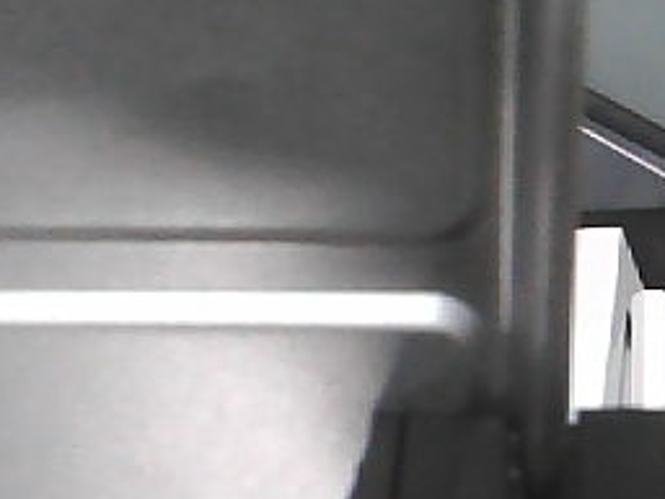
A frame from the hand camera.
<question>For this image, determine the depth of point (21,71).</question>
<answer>It's about 11.3 cm away.</answer>
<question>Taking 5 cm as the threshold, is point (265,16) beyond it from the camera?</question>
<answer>yep</answer>
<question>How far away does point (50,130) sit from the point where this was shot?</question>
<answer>11.3 cm, roughly.</answer>
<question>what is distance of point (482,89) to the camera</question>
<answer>Point (482,89) sits about 11.7 cm away.</answer>
